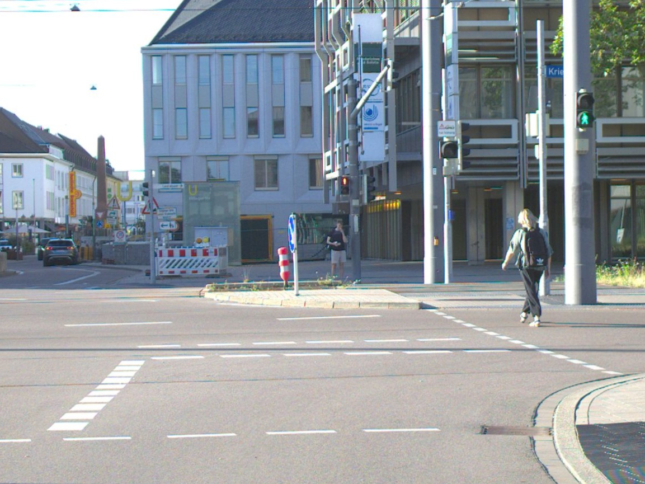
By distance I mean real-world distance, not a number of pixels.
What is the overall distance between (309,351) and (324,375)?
2878 mm

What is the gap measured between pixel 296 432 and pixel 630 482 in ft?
10.8

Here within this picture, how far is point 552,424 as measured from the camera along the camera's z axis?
14120mm

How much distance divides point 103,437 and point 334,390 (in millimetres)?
3925

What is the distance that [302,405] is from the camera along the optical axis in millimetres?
15378

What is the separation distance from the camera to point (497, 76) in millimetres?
66721

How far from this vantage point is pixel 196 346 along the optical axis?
22.3 metres

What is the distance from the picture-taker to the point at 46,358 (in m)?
20.5

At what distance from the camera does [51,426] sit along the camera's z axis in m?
14.0

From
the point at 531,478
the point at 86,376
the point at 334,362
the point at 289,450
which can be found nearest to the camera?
the point at 531,478

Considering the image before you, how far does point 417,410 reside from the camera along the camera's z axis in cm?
1490

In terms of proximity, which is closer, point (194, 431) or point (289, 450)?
point (289, 450)

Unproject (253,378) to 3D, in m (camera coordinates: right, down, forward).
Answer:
(-0.67, 1.30, 18.49)

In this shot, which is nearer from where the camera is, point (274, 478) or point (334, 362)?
point (274, 478)

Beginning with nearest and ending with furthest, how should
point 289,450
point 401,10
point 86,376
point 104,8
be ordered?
point 289,450 < point 86,376 < point 104,8 < point 401,10

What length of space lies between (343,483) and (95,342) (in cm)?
1242

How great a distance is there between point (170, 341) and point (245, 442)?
10308 mm

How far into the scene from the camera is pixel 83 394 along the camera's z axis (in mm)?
16625

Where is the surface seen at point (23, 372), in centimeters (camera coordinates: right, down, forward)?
(-297, 129, 1905)

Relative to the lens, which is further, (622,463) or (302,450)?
(302,450)

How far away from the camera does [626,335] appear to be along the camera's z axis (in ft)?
77.4

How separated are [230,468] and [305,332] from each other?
43.1ft

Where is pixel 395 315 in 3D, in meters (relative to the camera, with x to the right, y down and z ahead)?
(1.04, 1.04, 27.30)
